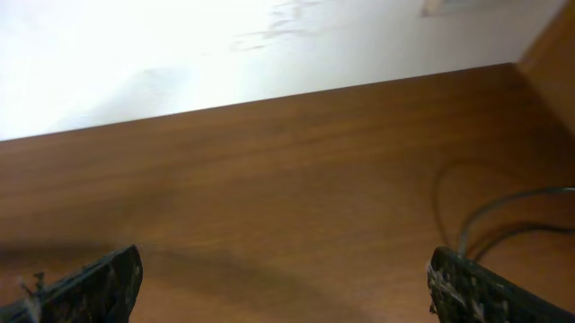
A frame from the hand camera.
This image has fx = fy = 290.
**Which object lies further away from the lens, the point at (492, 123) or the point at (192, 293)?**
The point at (492, 123) is more distant.

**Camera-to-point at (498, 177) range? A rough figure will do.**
Somewhere near 44 cm.

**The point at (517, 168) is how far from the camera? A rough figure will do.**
Roughly 44 cm.

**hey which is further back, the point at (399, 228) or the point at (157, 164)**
The farther one is the point at (157, 164).

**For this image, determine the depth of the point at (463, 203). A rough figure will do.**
42 cm.

